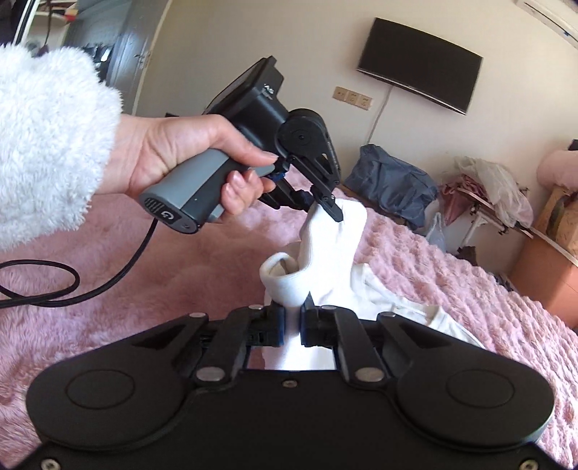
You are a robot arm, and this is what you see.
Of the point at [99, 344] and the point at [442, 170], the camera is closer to the point at [99, 344].
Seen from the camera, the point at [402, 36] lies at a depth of 1.25 meters.
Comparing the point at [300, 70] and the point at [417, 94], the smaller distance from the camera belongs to the point at [417, 94].
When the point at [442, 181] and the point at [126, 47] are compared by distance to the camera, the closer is the point at [442, 181].
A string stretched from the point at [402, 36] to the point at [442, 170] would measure 0.91 meters.
